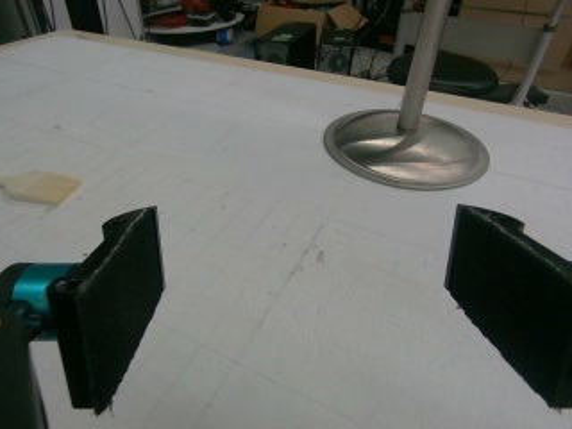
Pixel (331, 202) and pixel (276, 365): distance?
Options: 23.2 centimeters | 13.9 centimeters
13.9 centimeters

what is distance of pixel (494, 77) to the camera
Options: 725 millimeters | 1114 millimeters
1114 millimeters

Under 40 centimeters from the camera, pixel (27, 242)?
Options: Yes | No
Yes

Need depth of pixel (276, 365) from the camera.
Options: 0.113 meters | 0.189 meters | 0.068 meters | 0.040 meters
0.189 meters

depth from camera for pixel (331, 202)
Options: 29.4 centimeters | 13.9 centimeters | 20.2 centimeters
29.4 centimeters

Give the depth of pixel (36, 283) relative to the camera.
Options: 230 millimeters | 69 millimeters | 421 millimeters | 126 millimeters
69 millimeters

